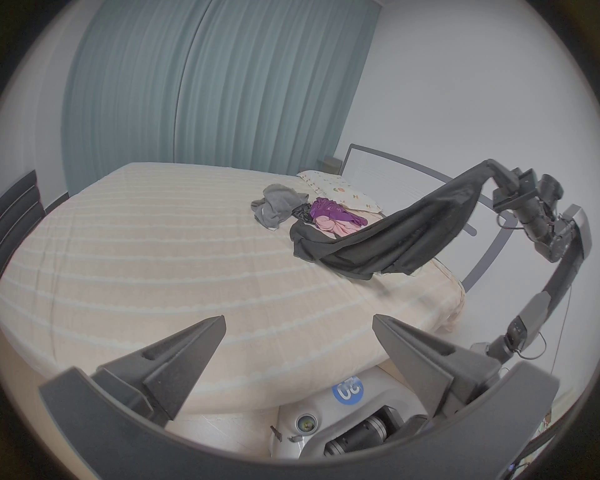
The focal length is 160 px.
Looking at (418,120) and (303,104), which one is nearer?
(418,120)

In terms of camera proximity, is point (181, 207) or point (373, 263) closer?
point (373, 263)

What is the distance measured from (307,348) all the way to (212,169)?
4.180ft

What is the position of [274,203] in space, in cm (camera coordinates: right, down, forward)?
(-9.5, -13.7, 60.2)

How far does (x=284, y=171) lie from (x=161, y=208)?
1.419m

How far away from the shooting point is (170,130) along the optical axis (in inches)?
41.74

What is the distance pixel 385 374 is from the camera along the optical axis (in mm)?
414

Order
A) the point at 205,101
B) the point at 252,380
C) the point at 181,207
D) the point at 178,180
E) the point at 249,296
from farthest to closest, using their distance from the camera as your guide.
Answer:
the point at 205,101 → the point at 178,180 → the point at 181,207 → the point at 249,296 → the point at 252,380

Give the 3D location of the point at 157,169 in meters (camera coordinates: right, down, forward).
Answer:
(-0.976, -0.482, 0.836)

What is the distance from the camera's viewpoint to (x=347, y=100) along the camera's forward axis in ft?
4.566

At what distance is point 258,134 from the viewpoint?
139.3cm

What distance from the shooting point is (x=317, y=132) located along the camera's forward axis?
5.188 feet

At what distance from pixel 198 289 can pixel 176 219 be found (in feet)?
1.068

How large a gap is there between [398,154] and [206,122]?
165.7 centimetres

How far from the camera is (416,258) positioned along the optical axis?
1.011 ft

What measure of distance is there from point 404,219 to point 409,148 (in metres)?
0.991

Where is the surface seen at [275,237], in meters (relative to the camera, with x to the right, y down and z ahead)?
(-0.085, -0.008, 0.558)

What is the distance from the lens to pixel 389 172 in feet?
3.448

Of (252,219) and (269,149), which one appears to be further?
(269,149)

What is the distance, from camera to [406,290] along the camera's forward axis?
497 mm

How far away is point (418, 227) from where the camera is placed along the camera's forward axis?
0.293 m

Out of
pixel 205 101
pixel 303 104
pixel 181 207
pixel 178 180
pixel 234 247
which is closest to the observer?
pixel 234 247

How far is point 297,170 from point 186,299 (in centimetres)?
178.9
